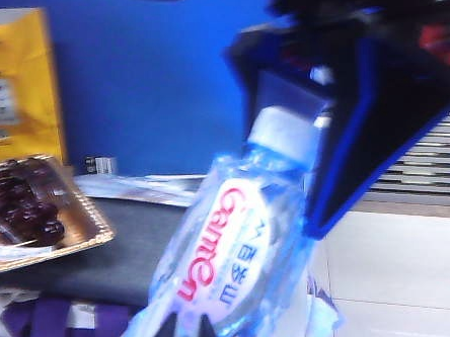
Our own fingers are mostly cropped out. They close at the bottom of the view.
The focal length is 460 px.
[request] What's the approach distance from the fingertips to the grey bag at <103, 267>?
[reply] Around 29.6 centimetres
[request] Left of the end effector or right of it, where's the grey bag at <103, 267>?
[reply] Left
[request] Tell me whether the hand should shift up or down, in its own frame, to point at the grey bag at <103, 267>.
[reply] Down
